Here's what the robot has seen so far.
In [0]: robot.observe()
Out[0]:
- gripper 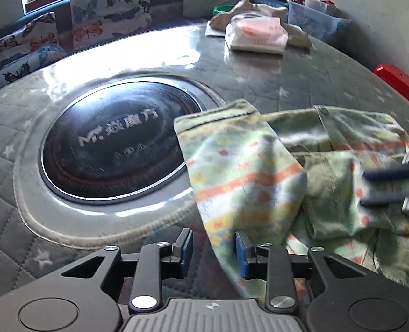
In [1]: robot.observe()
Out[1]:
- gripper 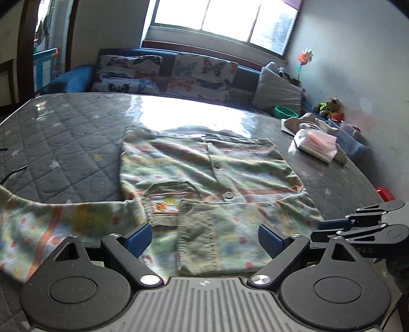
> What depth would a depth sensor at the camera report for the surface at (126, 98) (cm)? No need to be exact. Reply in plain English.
The surface at (126, 98) has a depth from the camera of 48 cm.
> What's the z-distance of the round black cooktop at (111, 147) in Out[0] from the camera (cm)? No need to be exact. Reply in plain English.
Seen from the camera, the round black cooktop at (111, 147) in Out[0] lies at a depth of 27 cm.
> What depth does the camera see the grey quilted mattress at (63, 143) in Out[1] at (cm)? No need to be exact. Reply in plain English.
From the look of it, the grey quilted mattress at (63, 143) in Out[1] is 28 cm from the camera.
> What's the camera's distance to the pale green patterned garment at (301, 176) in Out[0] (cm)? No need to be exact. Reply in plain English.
The pale green patterned garment at (301, 176) in Out[0] lies at roughly 20 cm from the camera.
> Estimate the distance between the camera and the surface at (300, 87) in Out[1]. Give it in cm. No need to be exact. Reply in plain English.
The surface at (300, 87) in Out[1] appears at a camera distance of 215 cm.
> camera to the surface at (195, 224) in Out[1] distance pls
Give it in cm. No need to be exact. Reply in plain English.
The surface at (195, 224) in Out[1] has a depth from the camera of 21 cm.
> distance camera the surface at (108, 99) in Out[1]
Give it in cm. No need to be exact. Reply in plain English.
The surface at (108, 99) in Out[1] is at a depth of 46 cm.
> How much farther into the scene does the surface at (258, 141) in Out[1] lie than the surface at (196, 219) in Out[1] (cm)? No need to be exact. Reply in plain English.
Relative to the surface at (196, 219) in Out[1], the surface at (258, 141) in Out[1] is further back by 22 cm.
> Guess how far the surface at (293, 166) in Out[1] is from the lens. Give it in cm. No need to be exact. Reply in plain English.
Along the camera's viewing axis, the surface at (293, 166) in Out[1] is 41 cm out.
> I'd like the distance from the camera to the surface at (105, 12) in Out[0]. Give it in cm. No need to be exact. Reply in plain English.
The image puts the surface at (105, 12) in Out[0] at a depth of 133 cm.
